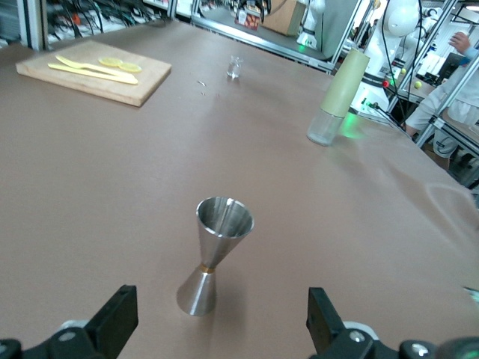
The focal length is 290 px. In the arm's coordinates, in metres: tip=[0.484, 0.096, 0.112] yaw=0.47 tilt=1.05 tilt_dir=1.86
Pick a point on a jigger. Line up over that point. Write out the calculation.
Jigger: pixel (225, 221)
Where the gripper would land: below the picture
Error right in the picture ≈ 0.006 m
Error up in the picture ≈ 0.091 m
Picture right, in the arm's axes = (cos(yaw), sin(yaw)) = (cos(0.47), sin(0.47)) = (0.892, 0.453)
Picture up, in the arm's axes = (-sin(yaw), cos(yaw)) = (-0.453, 0.892)
Move = error right * picture right + error up * picture up = 0.006 * (0.892, 0.453) + 0.091 * (-0.453, 0.892) = (-0.036, 0.084) m
Target = tip + move = (0.484, 0.096) + (-0.036, 0.084) = (0.448, 0.180) m
Distance to move = sqrt((-0.036)^2 + 0.084^2) = 0.091 m
Lined up before moving (within 0.02 m)? 0.091 >= 0.02, so no
